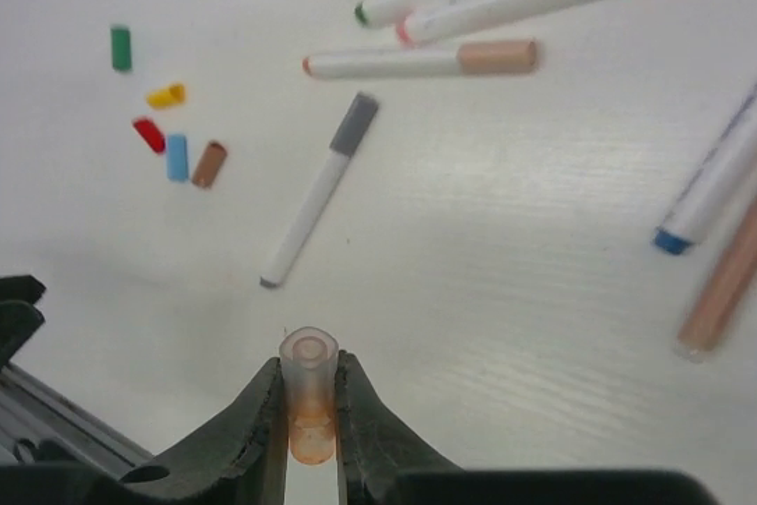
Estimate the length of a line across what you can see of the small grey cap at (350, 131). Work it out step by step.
Actual size ≈ 3.2 cm
Endpoints: (340, 152), (369, 97)
Size in pixels = √((369 - 340)² + (152 - 97)²) = 62 px
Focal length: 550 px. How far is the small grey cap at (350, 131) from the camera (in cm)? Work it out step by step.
Distance = focal length · actual size / size in pixels = 550 · 3.2 / 62 = 28.4 cm
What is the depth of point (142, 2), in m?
0.411
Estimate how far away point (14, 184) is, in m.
0.606
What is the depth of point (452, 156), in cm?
25.4
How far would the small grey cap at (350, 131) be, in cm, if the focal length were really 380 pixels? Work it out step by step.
Distance = focal length · actual size / size in pixels = 380 · 3.2 / 62 = 19.6 cm
